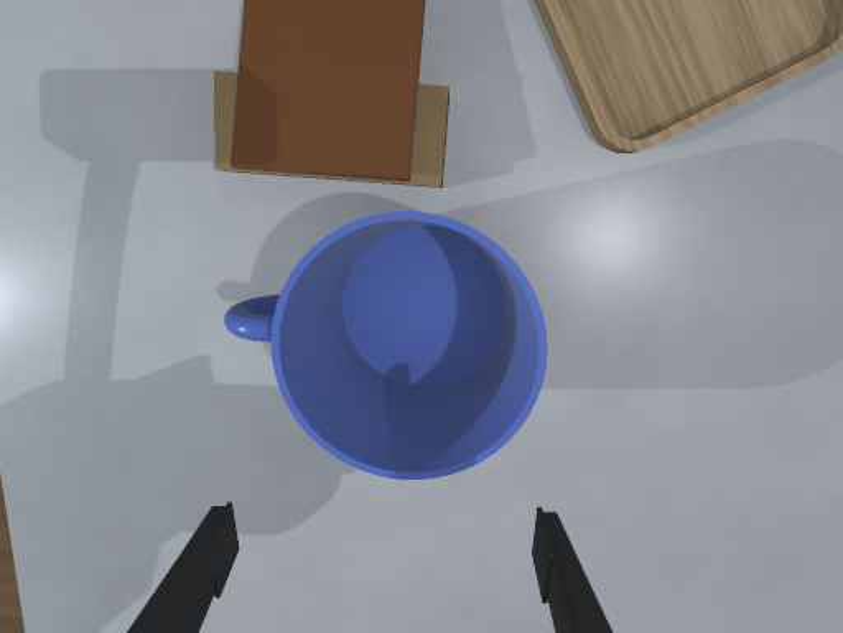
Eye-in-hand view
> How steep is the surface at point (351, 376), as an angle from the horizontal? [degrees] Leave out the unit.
86
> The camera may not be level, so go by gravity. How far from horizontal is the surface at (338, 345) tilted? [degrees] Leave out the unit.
86
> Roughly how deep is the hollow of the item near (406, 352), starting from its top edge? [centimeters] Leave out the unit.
8.4
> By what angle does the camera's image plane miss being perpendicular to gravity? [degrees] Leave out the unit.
12
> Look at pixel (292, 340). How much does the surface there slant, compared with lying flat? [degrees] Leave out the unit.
87
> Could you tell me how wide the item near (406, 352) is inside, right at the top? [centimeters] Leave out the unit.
9.3
